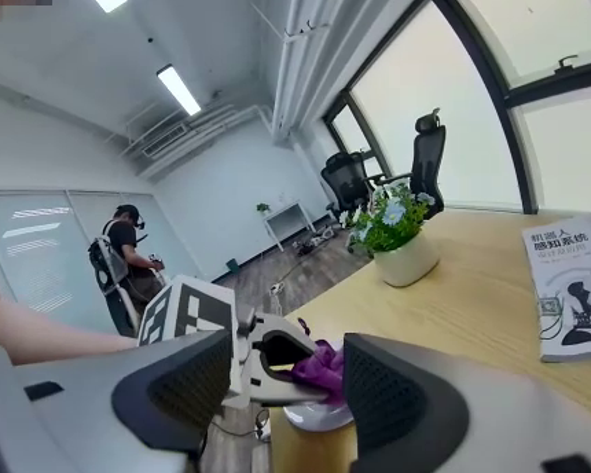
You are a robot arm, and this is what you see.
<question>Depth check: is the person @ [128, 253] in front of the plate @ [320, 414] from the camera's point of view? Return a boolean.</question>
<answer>False</answer>
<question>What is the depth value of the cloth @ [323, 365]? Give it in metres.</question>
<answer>Estimated at 0.201 metres.</answer>
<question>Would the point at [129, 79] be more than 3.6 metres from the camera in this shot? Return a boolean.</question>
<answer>False</answer>
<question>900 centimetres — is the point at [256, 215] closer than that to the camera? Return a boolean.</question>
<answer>True</answer>
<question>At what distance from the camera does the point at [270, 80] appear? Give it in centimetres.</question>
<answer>It's about 307.5 centimetres away.</answer>
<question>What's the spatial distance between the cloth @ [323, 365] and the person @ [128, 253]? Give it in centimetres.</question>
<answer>They're about 170.5 centimetres apart.</answer>
